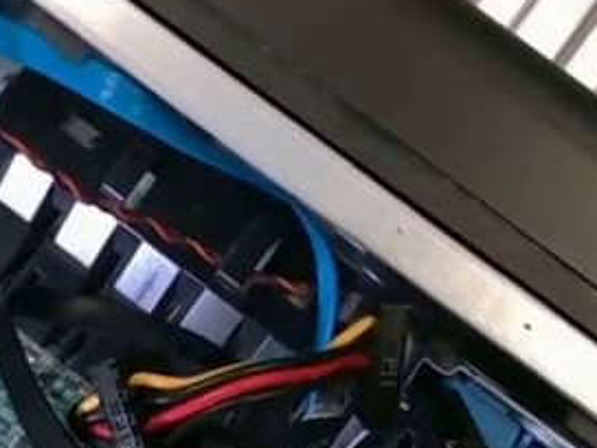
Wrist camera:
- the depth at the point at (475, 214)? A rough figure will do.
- It's about 16 cm away.
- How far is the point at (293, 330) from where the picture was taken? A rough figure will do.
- Its depth is about 23 cm.
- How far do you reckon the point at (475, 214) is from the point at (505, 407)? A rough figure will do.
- Best guess: 4 cm.
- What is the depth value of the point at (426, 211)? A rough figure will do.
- 16 cm or so.
